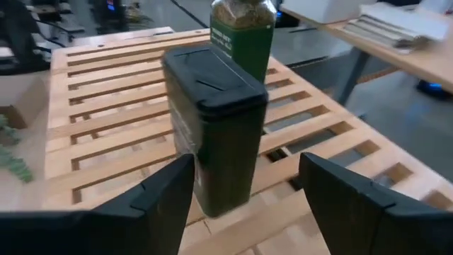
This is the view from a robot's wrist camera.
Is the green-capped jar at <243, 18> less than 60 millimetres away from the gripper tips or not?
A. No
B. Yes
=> A.
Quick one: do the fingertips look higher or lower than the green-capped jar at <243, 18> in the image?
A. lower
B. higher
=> A.
